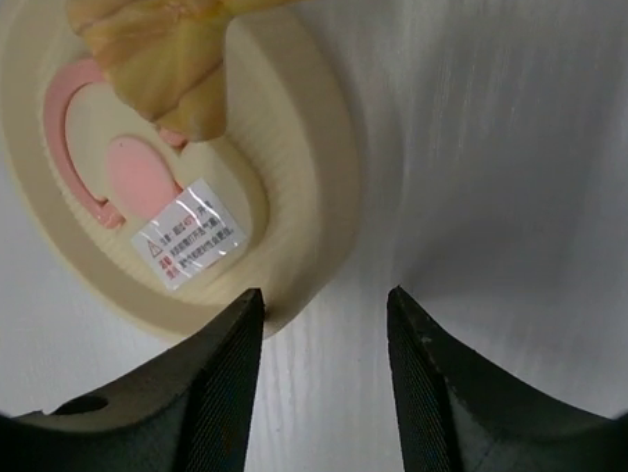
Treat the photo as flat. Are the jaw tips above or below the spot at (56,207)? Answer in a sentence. In the photo, the jaw tips are below the spot at (56,207).
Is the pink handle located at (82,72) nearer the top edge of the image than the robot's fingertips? Yes.
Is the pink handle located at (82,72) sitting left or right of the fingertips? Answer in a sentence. Relative to my fingers, the pink handle located at (82,72) is on my left.
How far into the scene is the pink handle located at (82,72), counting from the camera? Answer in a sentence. From the viewpoint of this photo, the pink handle located at (82,72) is 0.142 metres away.
